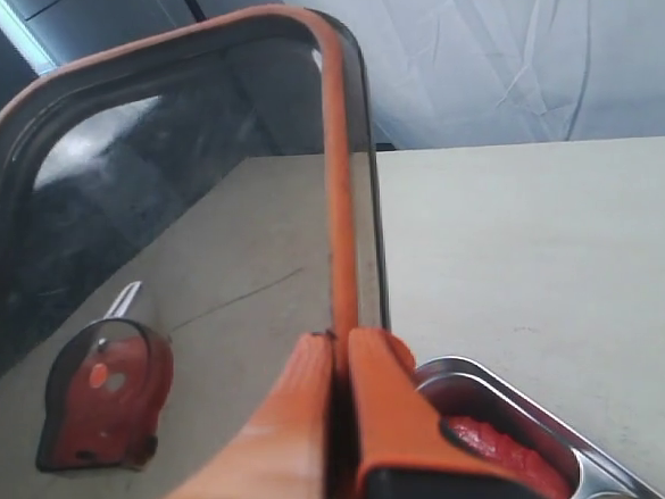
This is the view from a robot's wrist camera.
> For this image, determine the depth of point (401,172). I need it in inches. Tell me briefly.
From the viewpoint of this photo, point (401,172) is 31.1 in away.
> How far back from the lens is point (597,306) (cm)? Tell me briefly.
From the viewpoint of this photo, point (597,306) is 45.3 cm away.
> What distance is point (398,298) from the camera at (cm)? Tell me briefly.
Point (398,298) sits 57.7 cm from the camera.
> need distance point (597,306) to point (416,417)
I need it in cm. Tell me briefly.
A straight line from point (597,306) to point (416,417) would be 42.1 cm long.
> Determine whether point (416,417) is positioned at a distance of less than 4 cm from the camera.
no
